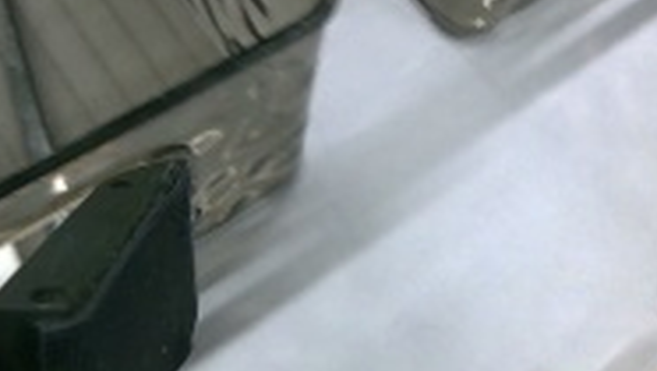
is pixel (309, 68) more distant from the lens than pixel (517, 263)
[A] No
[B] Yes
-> A
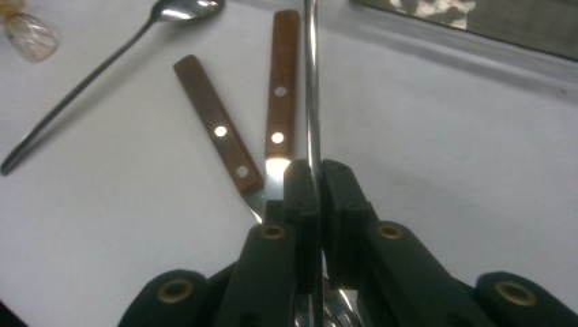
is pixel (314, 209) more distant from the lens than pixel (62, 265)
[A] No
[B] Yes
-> A
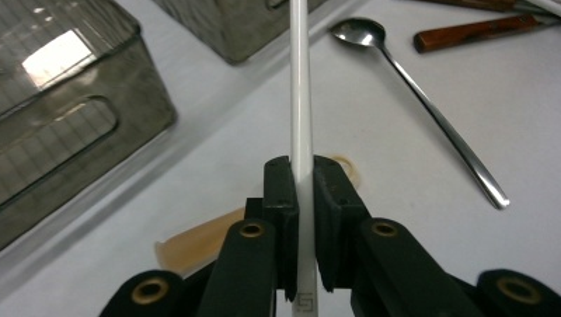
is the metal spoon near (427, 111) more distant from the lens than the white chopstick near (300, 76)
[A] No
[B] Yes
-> B
